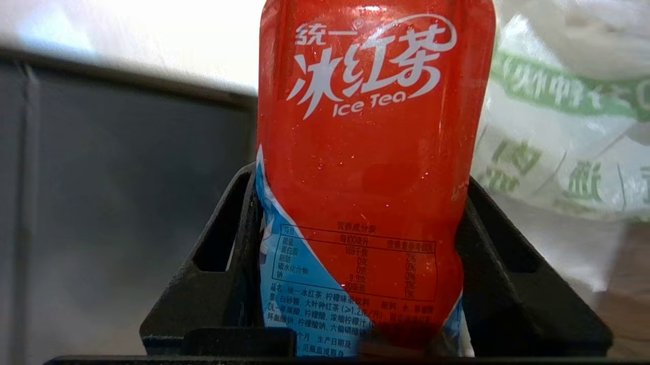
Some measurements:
(1) closer one? the spot at (22, 23) / the spot at (98, 121)
Solution: the spot at (22, 23)
(2) Camera-to-spot at (59, 147) range, in inches?
Solution: 25.0 in
(3) Is the spot at (60, 312) more than 64 in from where the picture was taken?
Solution: no
(4) What's the camera depth reading for the spot at (42, 167), in inches?
Solution: 24.3 in
